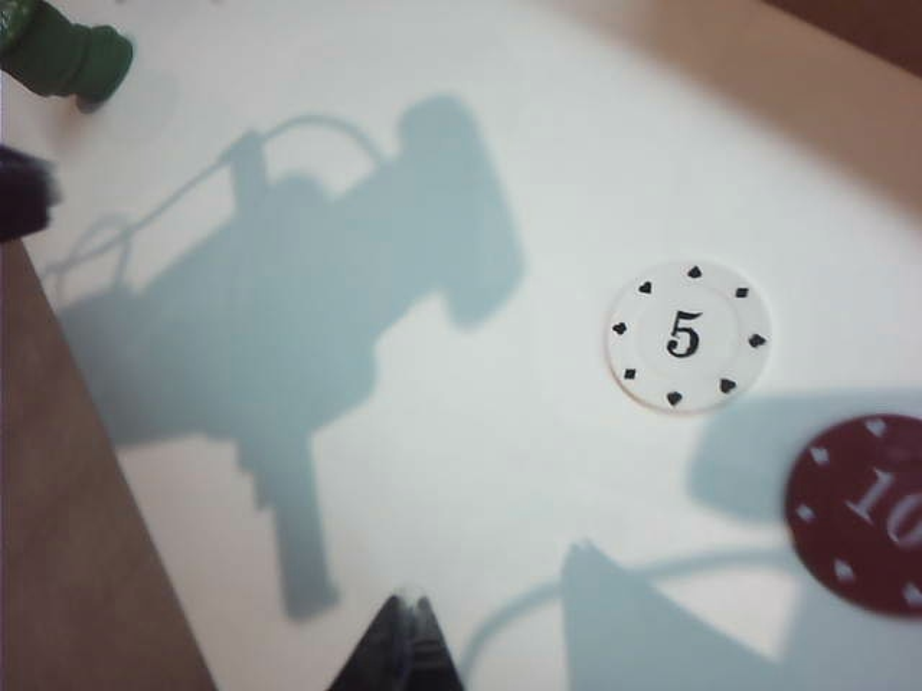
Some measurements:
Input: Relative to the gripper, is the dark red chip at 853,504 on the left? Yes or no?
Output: No
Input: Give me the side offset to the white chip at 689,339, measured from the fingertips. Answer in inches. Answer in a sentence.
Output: The lateral offset of the white chip at 689,339 from the gripper fingertips is 2.5 inches to the right.
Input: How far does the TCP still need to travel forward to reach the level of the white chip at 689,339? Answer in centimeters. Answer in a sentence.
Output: The forward offset of the white chip at 689,339 from the gripper's fingertips along the gripper's pointing direction is 8.0 centimeters.
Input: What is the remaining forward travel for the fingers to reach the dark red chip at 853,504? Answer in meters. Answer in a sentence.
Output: The dark red chip at 853,504 lies ahead of the gripper tips, along the gripper axis, by 0.039 meters.
